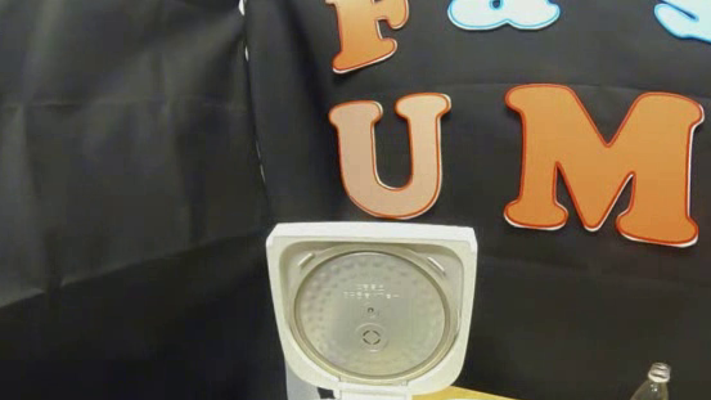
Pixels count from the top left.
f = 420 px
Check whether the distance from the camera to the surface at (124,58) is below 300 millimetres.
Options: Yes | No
No
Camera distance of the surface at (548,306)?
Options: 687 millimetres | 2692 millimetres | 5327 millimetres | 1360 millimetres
687 millimetres
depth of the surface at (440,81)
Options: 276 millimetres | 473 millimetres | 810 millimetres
810 millimetres
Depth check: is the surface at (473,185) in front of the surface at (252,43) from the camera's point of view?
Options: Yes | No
Yes
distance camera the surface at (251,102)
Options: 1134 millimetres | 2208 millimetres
1134 millimetres
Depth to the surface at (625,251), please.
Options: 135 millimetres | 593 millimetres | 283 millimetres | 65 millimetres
593 millimetres
